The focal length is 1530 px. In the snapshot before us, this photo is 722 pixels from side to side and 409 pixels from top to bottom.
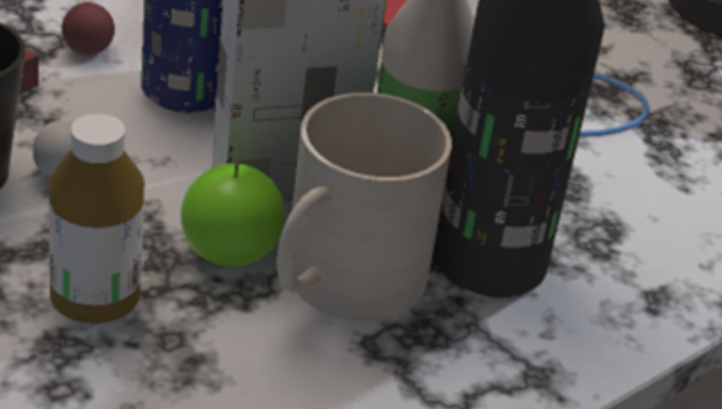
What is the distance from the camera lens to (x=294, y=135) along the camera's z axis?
0.999 m

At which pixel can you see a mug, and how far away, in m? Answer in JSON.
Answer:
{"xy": [365, 216], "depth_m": 0.899}

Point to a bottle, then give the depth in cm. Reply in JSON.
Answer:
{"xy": [96, 225], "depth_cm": 87.3}

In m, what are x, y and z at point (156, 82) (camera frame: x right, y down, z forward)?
(-0.145, -0.087, 1.086)

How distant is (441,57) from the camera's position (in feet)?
3.076

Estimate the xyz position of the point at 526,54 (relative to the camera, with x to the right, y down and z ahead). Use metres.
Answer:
(0.094, -0.086, 0.870)

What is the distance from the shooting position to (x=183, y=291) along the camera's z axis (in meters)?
0.950

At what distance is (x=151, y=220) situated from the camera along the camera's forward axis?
1.001m

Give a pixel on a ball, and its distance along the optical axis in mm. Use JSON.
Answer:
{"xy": [87, 29], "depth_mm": 1120}

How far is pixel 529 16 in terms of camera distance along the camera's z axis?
0.864 metres

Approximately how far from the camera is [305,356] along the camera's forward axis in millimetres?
917

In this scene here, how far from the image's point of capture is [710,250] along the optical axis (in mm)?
1044

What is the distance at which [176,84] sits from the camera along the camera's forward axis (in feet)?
3.544
